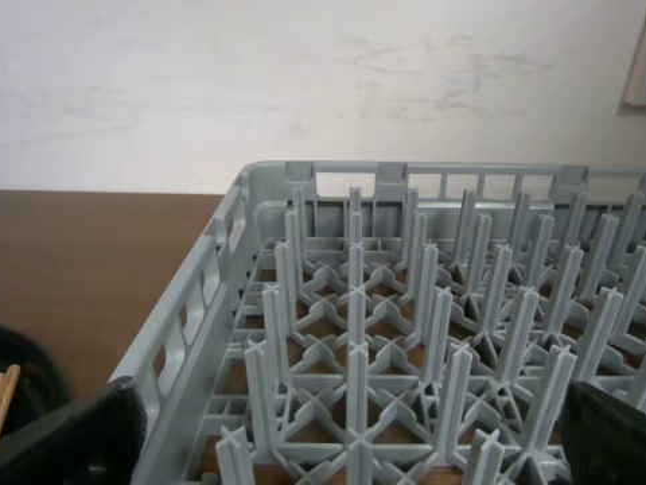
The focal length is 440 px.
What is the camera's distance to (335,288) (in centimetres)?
41.6

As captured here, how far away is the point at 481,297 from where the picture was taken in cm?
38.5

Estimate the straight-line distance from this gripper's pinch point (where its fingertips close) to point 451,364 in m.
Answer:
0.15

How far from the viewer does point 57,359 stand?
359 millimetres

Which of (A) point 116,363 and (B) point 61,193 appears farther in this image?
(B) point 61,193

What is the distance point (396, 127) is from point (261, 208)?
0.23 meters

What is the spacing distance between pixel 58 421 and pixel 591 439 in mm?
95

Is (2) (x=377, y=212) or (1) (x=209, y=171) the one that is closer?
(2) (x=377, y=212)

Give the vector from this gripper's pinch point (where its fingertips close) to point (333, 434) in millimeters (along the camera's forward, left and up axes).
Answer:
(181, -1, -87)

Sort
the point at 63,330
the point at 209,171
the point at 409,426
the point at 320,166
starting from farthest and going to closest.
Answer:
1. the point at 209,171
2. the point at 320,166
3. the point at 63,330
4. the point at 409,426

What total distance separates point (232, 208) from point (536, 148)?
439 millimetres

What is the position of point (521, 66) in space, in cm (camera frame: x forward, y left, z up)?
(53.7, -25.3, 22.4)

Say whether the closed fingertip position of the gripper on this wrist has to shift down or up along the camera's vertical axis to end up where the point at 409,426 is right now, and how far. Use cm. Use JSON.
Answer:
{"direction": "down", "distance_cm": 8.2}

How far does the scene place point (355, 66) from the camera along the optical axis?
55.2cm

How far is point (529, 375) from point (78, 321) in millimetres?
379

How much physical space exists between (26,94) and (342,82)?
1.383ft

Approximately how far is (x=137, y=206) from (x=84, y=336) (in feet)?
0.88

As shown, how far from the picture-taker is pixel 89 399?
8.1 cm

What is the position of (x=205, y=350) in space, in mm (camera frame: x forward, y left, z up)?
(294, 77, -72)

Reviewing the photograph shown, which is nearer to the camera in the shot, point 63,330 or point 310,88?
point 63,330

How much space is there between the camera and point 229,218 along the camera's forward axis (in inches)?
14.49

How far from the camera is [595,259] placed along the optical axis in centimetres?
37.3

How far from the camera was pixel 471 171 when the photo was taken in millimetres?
448

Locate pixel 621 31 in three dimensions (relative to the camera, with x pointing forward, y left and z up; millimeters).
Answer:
(508, -366, 259)

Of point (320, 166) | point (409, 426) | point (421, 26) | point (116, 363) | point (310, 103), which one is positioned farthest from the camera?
point (310, 103)

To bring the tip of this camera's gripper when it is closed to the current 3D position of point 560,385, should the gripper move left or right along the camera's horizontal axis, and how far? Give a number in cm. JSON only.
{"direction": "right", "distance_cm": 12.0}

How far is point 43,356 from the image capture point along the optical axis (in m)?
0.34
